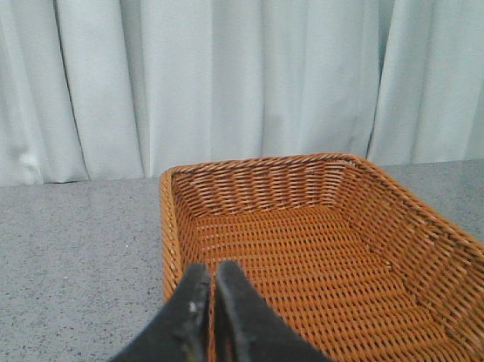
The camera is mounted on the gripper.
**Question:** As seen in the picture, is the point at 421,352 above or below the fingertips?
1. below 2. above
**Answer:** 1

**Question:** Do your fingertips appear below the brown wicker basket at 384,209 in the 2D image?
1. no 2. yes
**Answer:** 2

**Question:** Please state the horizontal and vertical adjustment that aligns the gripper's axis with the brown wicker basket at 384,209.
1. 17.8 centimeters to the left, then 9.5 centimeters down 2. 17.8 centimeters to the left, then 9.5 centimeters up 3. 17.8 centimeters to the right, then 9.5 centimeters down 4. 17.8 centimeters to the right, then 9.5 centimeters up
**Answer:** 3

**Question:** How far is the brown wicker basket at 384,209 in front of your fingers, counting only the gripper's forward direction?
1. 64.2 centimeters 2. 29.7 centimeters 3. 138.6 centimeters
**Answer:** 2

